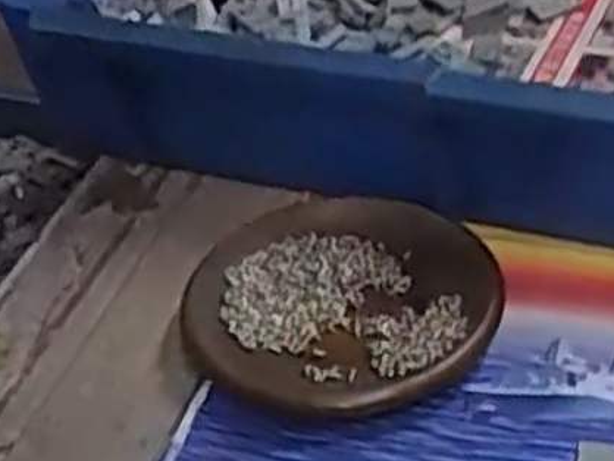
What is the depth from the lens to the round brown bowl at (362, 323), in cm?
41.6
